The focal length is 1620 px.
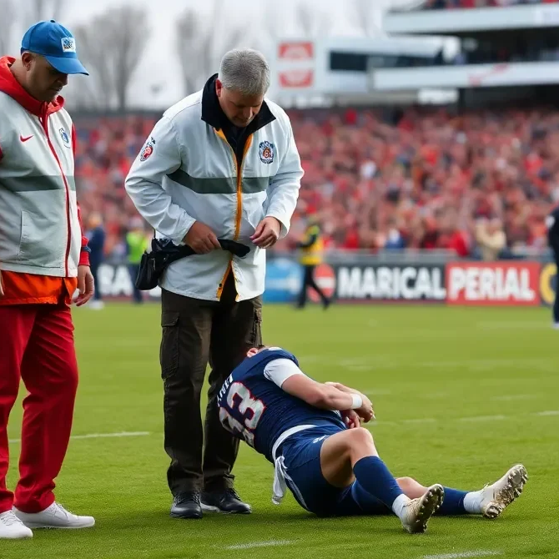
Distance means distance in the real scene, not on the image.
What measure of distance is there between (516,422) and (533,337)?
11051mm

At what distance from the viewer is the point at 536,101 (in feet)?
188

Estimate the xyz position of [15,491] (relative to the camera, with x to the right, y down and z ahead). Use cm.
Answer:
(-129, 103, 797)

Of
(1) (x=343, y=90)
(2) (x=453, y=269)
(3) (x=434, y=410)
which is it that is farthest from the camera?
(1) (x=343, y=90)

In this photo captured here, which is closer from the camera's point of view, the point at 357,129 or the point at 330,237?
the point at 330,237

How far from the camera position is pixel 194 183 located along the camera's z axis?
8133 mm

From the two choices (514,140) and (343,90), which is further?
(343,90)

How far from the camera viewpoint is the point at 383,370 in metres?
17.0

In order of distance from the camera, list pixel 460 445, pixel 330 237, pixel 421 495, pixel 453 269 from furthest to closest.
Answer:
1. pixel 330 237
2. pixel 453 269
3. pixel 460 445
4. pixel 421 495

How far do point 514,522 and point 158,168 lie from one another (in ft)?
8.03

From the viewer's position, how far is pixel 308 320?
28479mm

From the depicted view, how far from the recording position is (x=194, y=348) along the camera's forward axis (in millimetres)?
8054

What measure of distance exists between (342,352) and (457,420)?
7.67 m

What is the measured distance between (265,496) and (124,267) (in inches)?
1276

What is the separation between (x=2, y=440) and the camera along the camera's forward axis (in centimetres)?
745

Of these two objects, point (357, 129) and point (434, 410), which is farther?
point (357, 129)

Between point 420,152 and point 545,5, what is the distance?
8.20 metres

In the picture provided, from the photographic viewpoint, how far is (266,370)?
7.68 metres

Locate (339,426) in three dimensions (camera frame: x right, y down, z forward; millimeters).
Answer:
(283, 688, 7602)

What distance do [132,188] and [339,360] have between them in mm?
10512

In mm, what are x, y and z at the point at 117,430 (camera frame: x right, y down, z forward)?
(-1177, 1092, 11811)

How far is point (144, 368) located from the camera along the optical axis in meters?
17.8

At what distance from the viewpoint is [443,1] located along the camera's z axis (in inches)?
2318
